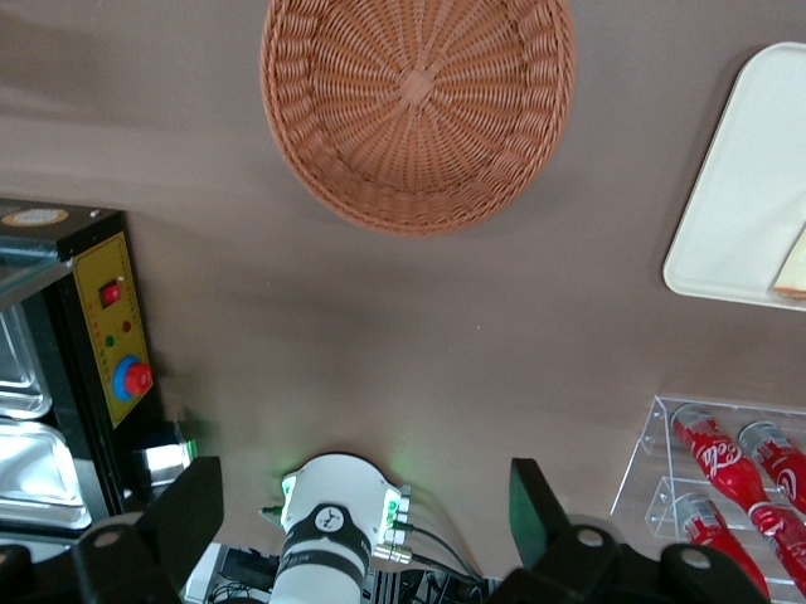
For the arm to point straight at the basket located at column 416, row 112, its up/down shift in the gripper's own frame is 20 cm up.
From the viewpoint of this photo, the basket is 51 cm away.
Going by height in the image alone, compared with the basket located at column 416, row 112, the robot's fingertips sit lower.
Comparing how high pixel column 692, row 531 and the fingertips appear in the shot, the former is lower.
